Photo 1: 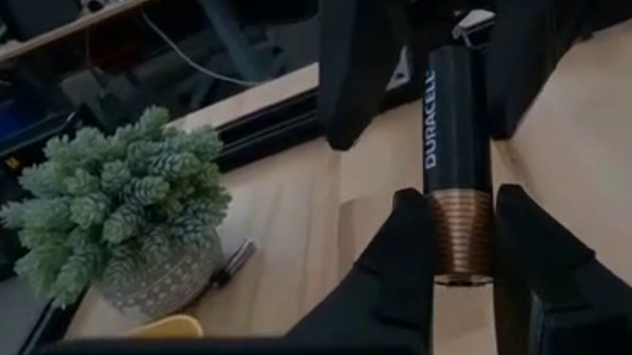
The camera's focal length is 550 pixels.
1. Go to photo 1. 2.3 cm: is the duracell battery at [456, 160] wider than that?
No
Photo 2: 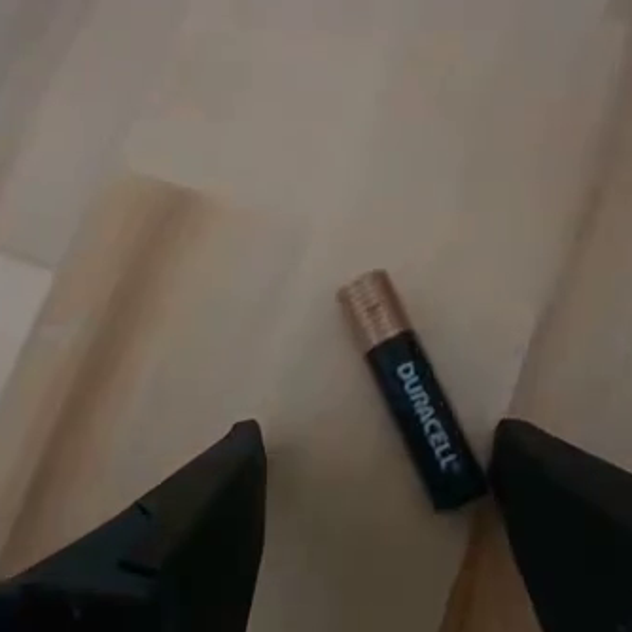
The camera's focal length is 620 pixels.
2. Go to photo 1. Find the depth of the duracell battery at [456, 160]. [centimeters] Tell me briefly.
Roughly 10.5 cm.
